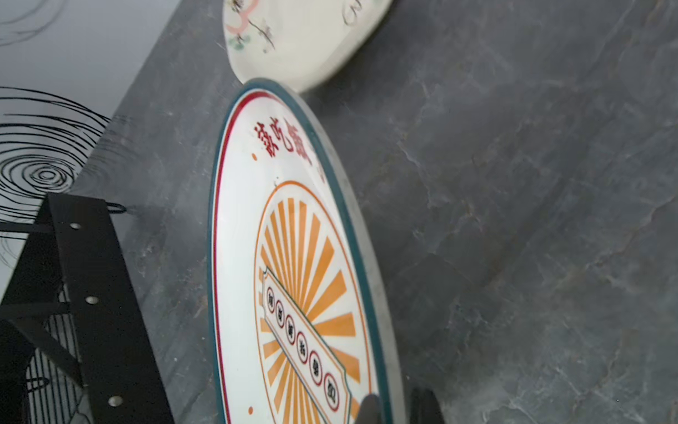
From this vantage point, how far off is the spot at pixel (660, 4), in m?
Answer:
0.136 metres
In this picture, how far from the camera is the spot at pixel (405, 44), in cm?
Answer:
22.7 centimetres
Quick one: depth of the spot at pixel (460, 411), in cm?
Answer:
18.0 centimetres
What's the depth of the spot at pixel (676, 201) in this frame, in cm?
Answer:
12.7 centimetres
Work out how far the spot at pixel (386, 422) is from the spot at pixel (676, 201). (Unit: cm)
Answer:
13.9 centimetres
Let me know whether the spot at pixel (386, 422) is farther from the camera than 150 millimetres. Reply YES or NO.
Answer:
NO
